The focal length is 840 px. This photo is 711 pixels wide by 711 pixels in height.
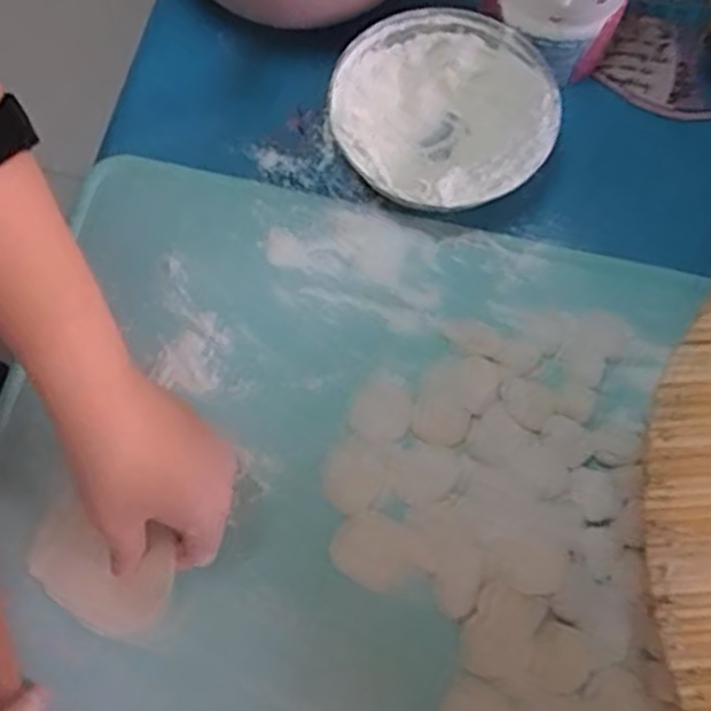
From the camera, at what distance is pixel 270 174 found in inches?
22.15

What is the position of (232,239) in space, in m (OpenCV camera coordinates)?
(-0.081, -0.076, 0.543)

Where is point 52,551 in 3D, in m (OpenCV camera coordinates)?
(-0.172, 0.111, 0.474)

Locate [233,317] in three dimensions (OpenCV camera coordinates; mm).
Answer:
(-77, -24, 525)

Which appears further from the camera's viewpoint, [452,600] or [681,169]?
[681,169]

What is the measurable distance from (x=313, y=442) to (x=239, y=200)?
0.563ft

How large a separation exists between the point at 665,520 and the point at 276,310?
26.0 cm

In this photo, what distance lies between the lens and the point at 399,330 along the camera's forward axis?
525mm

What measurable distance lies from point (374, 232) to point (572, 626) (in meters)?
0.265

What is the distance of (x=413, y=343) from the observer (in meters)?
0.520

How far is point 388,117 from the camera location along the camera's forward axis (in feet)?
1.795

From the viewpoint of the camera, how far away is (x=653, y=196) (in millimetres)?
551

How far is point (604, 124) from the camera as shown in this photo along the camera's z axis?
57.5 cm

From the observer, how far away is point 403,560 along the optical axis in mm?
481

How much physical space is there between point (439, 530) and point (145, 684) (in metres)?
0.183

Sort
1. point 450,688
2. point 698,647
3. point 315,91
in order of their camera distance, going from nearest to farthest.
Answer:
point 698,647, point 450,688, point 315,91

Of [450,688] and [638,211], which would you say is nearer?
[450,688]

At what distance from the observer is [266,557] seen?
483 millimetres

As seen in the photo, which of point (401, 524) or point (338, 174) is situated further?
point (338, 174)

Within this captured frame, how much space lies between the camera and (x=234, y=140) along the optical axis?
57.0 centimetres

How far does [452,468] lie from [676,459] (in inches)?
5.57

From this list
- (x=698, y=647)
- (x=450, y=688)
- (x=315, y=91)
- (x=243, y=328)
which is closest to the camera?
(x=698, y=647)

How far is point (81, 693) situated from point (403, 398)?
243mm
